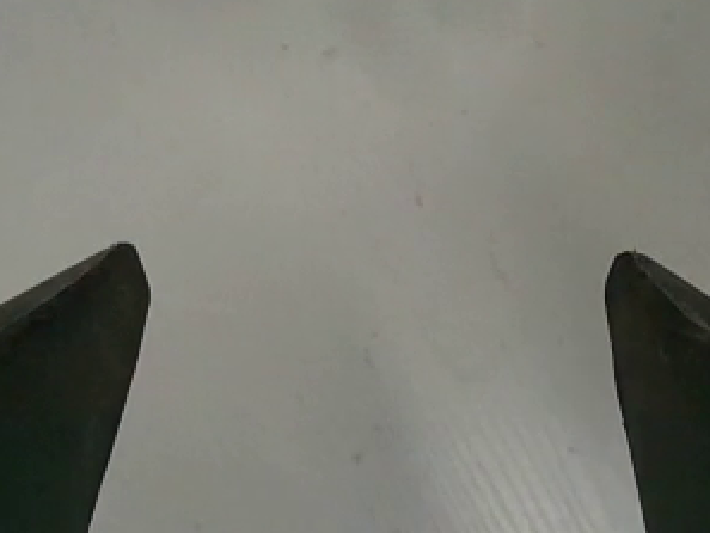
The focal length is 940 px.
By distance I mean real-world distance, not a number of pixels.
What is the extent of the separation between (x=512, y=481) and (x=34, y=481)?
0.703 feet

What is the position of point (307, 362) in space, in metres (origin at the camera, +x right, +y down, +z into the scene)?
(-0.016, 0.033, 0.336)

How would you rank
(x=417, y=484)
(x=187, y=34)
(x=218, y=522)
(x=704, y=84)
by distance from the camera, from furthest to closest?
(x=187, y=34), (x=218, y=522), (x=417, y=484), (x=704, y=84)

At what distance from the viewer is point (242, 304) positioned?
0.348 meters

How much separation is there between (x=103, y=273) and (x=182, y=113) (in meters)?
0.238

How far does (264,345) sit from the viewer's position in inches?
13.49

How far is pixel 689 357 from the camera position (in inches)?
4.21

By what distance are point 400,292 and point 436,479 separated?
0.062m

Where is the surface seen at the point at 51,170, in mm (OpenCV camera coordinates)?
(-123, -39, 386)

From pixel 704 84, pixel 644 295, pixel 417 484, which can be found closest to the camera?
pixel 644 295

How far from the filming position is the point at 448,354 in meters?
0.316

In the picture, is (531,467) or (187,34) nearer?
(531,467)

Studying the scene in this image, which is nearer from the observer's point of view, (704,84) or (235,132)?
(704,84)

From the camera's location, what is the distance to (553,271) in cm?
30.5

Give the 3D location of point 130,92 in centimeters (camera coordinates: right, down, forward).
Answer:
(-9.0, -7.0, 37.6)

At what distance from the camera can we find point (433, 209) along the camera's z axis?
0.323 m

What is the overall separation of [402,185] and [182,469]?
5.11 inches

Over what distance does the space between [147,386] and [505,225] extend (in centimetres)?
14.7

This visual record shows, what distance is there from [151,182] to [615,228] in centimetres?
17.8

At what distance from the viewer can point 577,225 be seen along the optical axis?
0.304 m

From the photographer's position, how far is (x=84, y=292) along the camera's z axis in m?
0.129

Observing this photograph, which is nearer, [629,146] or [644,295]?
[644,295]

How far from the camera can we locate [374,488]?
32.2cm
